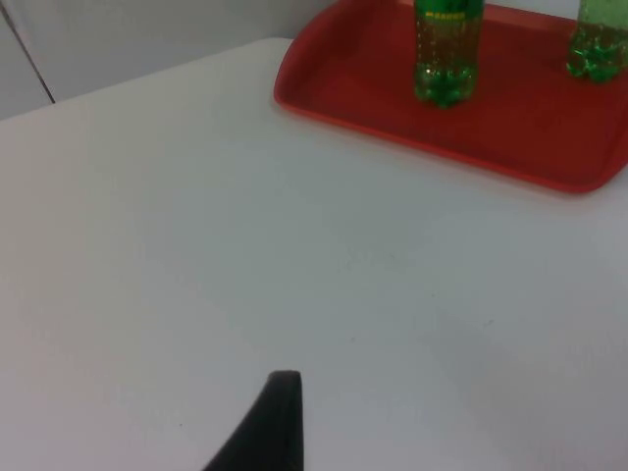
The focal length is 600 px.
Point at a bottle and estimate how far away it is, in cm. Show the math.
Pixel: (447, 24)
Endpoints: (417, 53), (477, 53)
Span in pixels = 477 − 417 = 60 px
Real span ≈ 5.7 cm
Depth = focal length × real span ÷ span in pixels = 600 × 5.7 ÷ 60 = 57.0 cm
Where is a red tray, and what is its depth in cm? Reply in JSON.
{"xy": [537, 125], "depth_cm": 58.8}
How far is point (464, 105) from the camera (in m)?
0.618
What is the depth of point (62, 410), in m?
0.446
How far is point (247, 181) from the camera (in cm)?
58.6
